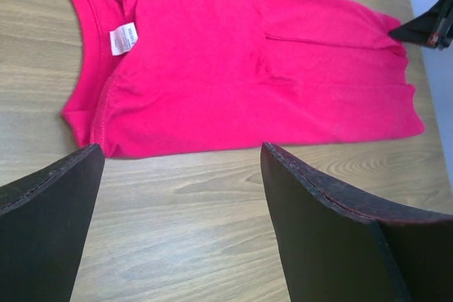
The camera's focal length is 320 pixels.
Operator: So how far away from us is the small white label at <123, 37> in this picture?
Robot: Roughly 0.312m from the viewpoint.
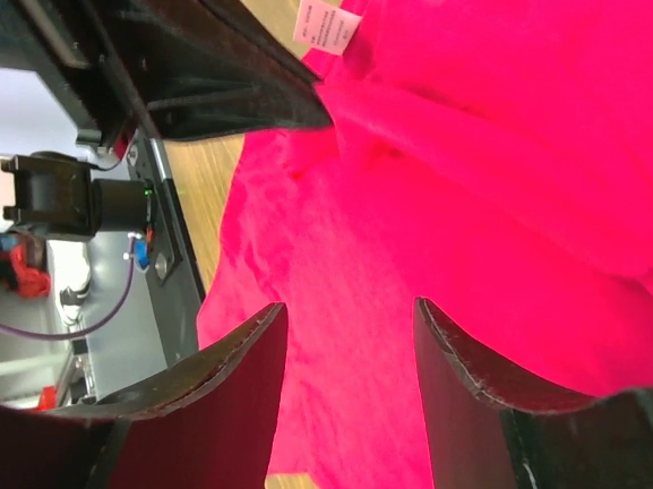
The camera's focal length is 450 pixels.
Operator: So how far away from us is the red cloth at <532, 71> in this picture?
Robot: Roughly 0.184m from the viewpoint.
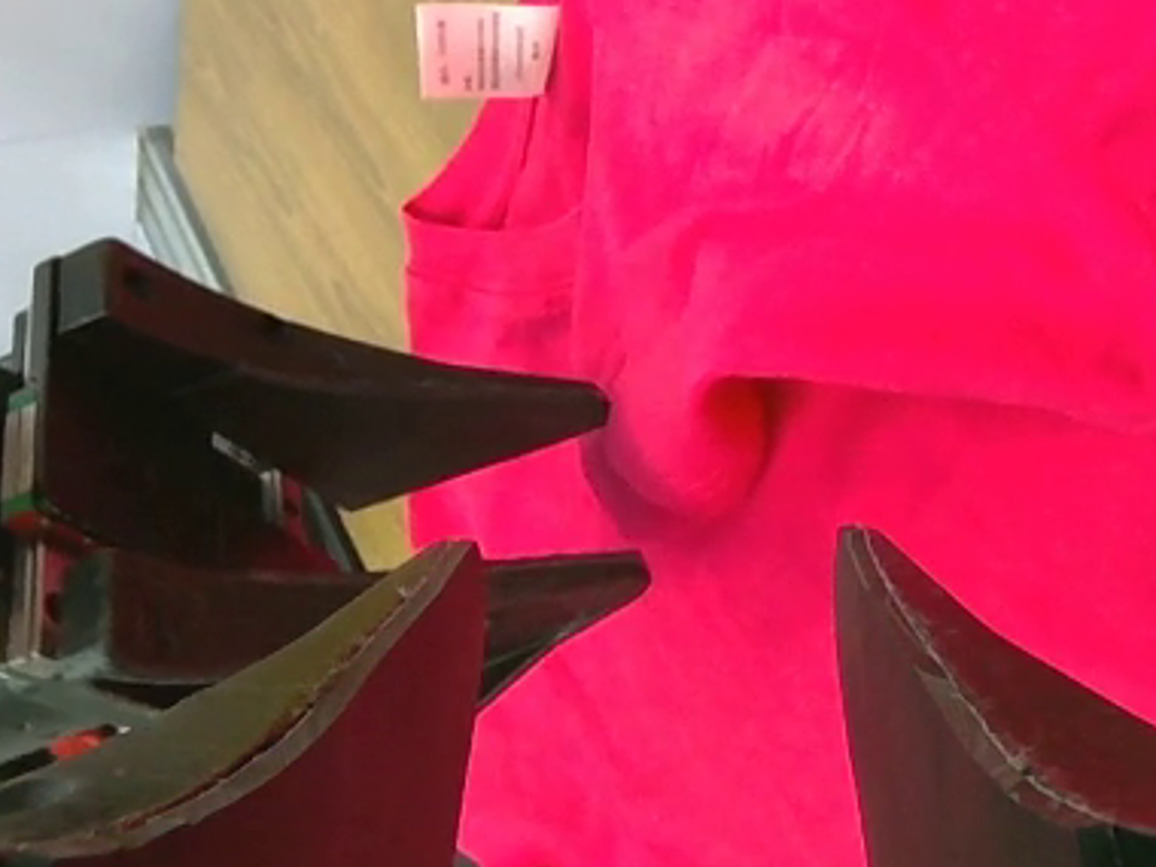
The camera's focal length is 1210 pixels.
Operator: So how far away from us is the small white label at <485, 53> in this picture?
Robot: Roughly 0.320m from the viewpoint.
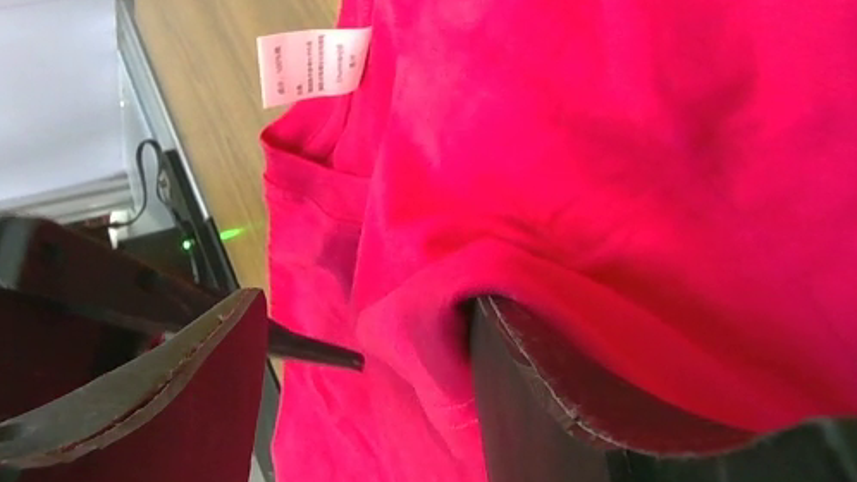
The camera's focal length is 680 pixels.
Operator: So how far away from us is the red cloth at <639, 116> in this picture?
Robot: Roughly 0.137m from the viewpoint.
